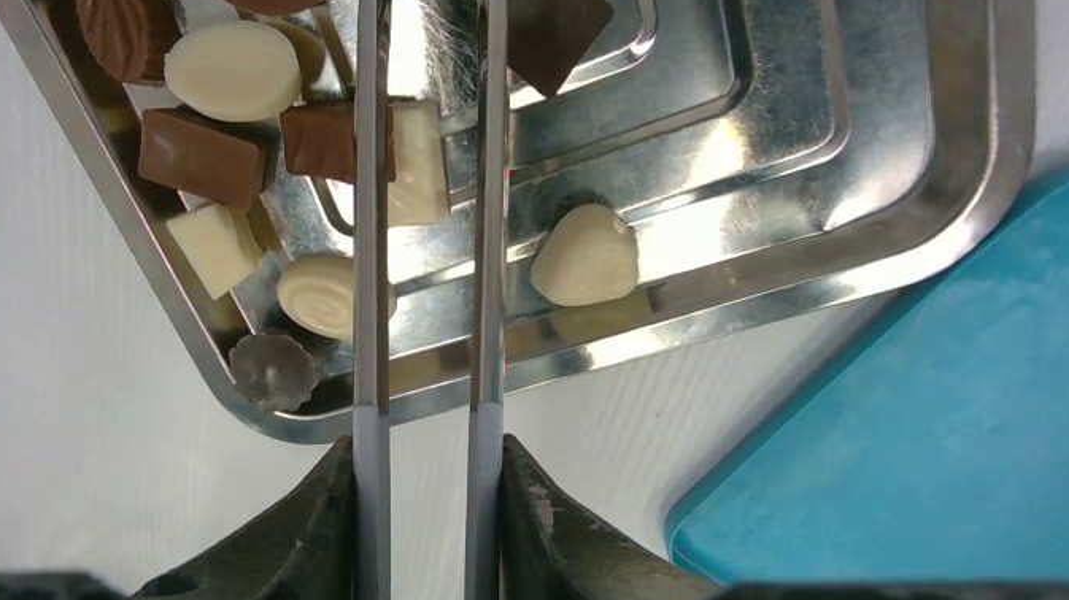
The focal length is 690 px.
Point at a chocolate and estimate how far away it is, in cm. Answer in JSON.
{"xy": [126, 15], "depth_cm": 18.7}
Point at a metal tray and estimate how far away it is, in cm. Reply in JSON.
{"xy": [790, 115], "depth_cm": 19.3}
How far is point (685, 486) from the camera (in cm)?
25.2
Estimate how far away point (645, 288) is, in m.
0.220
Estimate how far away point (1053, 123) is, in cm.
18.7
